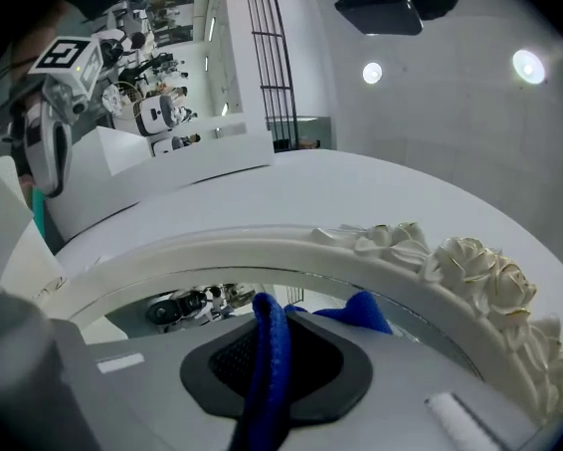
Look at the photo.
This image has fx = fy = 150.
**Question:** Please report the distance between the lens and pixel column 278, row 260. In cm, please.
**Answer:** 15.1

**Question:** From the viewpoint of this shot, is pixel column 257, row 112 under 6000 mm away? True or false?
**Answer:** True

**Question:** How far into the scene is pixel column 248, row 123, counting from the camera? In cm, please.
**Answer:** 286.2

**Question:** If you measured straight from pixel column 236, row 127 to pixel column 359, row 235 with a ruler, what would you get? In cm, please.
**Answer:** 362.0

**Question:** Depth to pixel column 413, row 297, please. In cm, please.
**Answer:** 8.9

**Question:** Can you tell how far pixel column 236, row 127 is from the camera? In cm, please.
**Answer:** 288.3

